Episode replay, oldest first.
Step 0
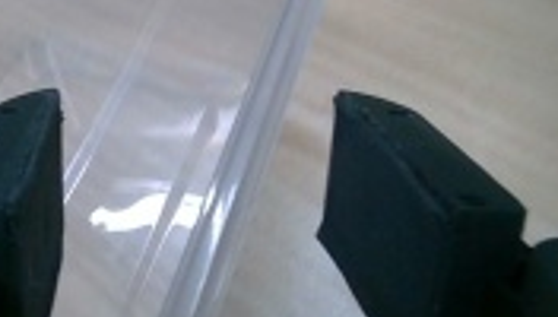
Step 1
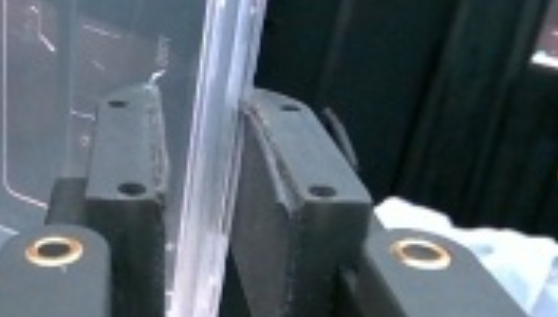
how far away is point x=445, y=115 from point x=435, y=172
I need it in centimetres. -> 17.0
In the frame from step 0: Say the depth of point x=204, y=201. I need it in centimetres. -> 19.0
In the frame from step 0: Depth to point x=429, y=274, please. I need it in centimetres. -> 7.9
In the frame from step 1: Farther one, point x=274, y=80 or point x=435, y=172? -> point x=435, y=172
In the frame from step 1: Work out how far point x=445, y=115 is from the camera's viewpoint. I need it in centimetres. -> 213.3
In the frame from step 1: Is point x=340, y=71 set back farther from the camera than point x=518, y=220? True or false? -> False.
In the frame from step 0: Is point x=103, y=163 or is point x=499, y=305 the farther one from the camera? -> point x=103, y=163
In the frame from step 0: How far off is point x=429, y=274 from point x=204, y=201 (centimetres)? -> 11.7
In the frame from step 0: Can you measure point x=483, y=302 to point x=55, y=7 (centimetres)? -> 19.8
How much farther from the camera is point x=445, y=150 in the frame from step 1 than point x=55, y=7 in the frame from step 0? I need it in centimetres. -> 190.7
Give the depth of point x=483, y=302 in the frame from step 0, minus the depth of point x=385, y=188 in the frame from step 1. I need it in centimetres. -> -206.1
